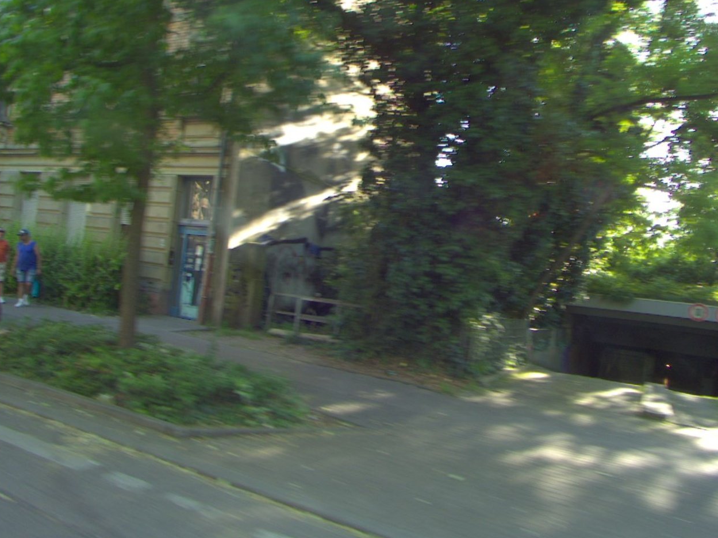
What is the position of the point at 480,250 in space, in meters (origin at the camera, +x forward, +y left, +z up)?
(10.38, -2.23, 0.33)

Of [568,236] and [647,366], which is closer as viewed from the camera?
[568,236]

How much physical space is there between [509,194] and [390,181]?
2.54 metres

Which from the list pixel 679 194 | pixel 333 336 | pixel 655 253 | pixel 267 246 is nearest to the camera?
pixel 679 194

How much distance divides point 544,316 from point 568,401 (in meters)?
10.5

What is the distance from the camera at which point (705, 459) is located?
6800mm

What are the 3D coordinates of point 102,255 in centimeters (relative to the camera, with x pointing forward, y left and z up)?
(1393, 627, 31)

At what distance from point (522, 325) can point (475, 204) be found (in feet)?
17.8

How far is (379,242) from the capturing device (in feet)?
36.8

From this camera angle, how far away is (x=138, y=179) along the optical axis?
22.8ft

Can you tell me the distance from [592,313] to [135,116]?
19.5 m

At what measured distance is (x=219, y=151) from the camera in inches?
548

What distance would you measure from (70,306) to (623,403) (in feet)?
41.1

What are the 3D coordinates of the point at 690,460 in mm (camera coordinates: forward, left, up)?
(6668, -3979, -2207)

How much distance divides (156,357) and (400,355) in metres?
5.51

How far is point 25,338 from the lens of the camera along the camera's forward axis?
8007mm

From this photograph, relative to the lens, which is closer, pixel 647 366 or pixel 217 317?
pixel 217 317

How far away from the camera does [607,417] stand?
9.00 meters

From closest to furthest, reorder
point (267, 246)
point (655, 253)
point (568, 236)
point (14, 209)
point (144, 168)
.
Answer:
point (144, 168), point (655, 253), point (267, 246), point (568, 236), point (14, 209)

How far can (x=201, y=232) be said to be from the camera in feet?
47.5

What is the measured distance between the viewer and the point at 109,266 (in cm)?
1360

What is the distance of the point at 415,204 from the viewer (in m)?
10.5

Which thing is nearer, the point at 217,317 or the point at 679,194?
the point at 679,194
